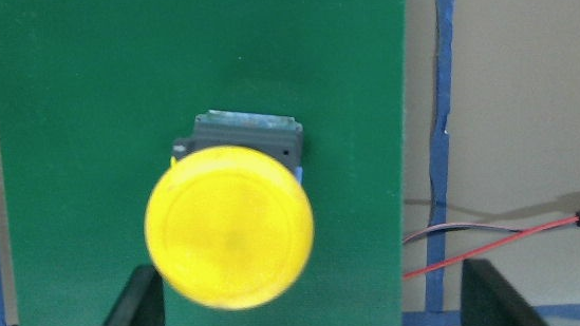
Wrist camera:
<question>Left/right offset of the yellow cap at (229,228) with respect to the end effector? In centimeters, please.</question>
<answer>Left by 2cm</answer>
